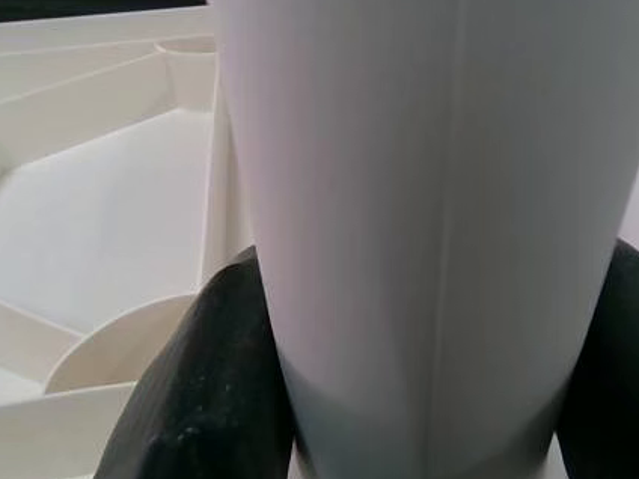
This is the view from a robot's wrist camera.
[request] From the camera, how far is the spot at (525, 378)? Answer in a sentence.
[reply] The depth is 0.060 meters.
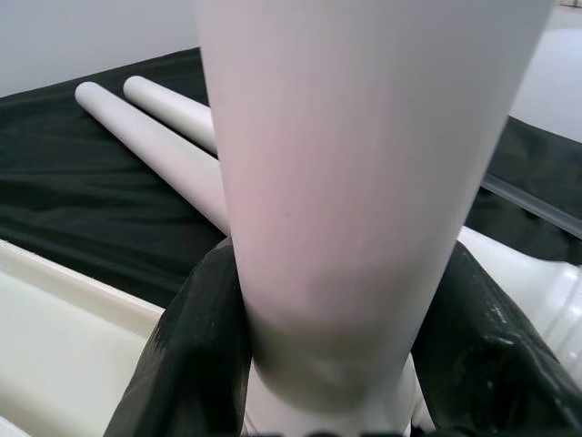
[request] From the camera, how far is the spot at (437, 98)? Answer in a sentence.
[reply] The depth is 0.048 meters.
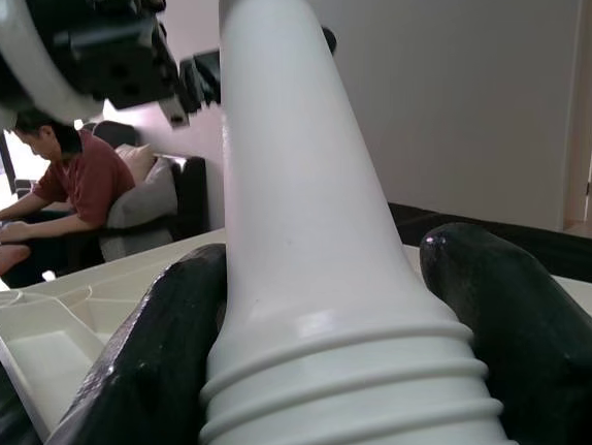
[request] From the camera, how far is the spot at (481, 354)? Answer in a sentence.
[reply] The depth is 0.068 meters.
